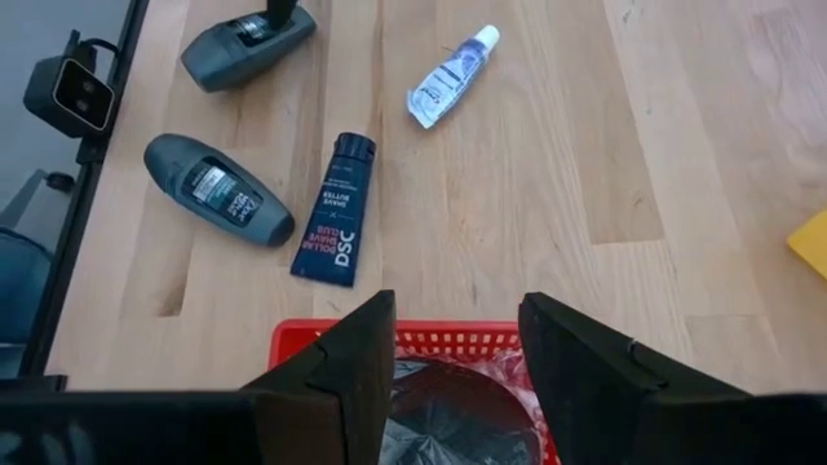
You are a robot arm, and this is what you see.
(1) My fingers need to get to the red tray located at (427, 346). Left or right, up or down, forward or back, by how much each (mm)? Use a full sentence.
Solution: To bring the fingertips to the red tray located at (427, 346), the gripper must move 5 mm to the left, 76 mm down and 90 mm forward.
